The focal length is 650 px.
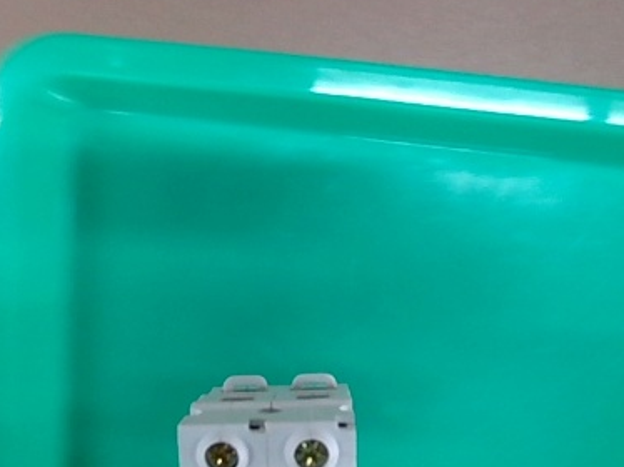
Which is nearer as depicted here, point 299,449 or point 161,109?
point 299,449

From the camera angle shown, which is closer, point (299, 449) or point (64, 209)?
point (299, 449)

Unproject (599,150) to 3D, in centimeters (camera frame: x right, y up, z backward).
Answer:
(10.5, 3.0, -23.8)

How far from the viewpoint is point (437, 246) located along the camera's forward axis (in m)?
0.256

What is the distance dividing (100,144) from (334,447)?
175 mm

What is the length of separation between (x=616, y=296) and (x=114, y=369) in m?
0.210

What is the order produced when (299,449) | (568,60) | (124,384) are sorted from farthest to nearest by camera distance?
(124,384)
(568,60)
(299,449)

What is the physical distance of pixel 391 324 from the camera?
10.28 inches

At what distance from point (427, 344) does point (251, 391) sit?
11.7 cm

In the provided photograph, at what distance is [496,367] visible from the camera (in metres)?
0.260

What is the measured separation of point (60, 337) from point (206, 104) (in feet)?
0.383

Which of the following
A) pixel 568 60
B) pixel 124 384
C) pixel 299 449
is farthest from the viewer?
pixel 124 384

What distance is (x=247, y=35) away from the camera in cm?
25.2

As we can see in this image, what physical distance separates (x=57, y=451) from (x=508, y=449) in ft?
0.643

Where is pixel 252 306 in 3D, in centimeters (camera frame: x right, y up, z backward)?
(-2.4, -3.0, -26.5)

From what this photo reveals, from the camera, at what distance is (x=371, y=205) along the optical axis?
0.256m

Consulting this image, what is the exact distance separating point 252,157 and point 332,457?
149 millimetres

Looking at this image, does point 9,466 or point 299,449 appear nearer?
point 299,449

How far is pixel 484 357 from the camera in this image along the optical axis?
260 millimetres

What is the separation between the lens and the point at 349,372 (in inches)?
10.43

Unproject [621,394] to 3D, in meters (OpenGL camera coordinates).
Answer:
(0.128, -0.066, -0.258)

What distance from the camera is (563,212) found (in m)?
0.250

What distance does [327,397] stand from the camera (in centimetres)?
15.4
